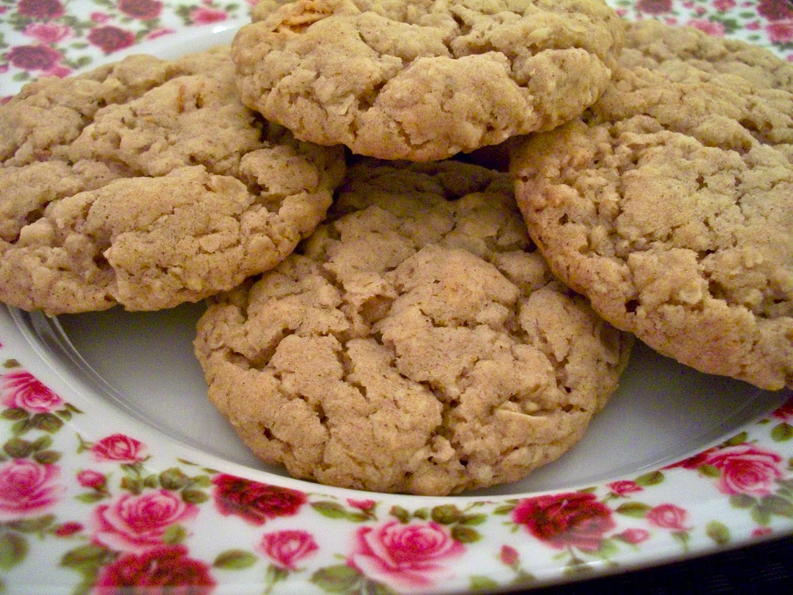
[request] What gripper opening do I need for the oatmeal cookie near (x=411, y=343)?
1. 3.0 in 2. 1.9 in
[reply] 1.
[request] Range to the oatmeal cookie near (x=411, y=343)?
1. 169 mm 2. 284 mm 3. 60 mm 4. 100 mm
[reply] 1.
